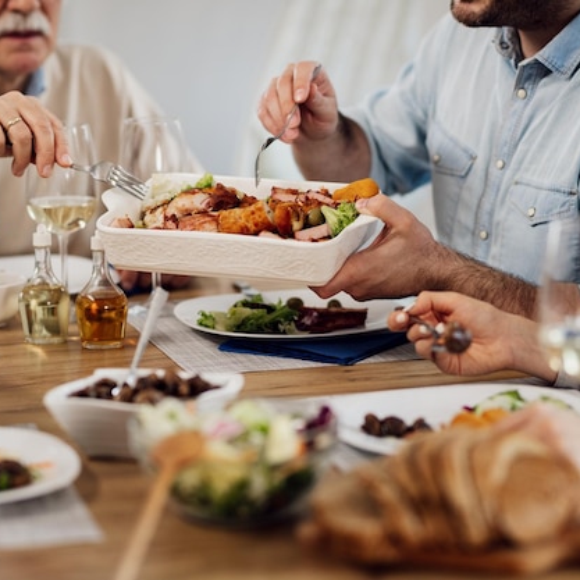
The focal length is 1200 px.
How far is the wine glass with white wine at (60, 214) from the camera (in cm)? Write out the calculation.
Endpoints: (67, 127), (66, 290)
Real size ≈ 30.0 cm
Size in the image = √((67 − 66)² + (290 − 127)²) = 163 px
Depth = focal length × real size / size in the image = 1200 × 30.0 / 163 = 220.9 cm
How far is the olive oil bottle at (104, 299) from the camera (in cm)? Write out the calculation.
Endpoints: (97, 234), (90, 349)
Real size ≈ 19.5 cm
Size in the image = √((97 − 90)² + (349 − 234)²) = 115 px
Depth = focal length × real size / size in the image = 1200 × 19.5 / 115 = 203.5 cm
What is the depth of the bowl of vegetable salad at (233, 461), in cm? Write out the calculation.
Endpoints: (130, 442), (336, 442)
Real size ≈ 20.3 cm
Size in the image = 336 − 130 = 206 px
Depth = focal length × real size / size in the image = 1200 × 20.3 / 206 = 118.3 cm
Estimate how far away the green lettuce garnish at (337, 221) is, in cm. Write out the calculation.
Endpoints: (324, 222), (357, 210)
Real size ≈ 5.4 cm
Size in the image = √((357 − 324)² + (222 − 210)²) = 35 px
Depth = focal length × real size / size in the image = 1200 × 5.4 / 35 = 185.1 cm
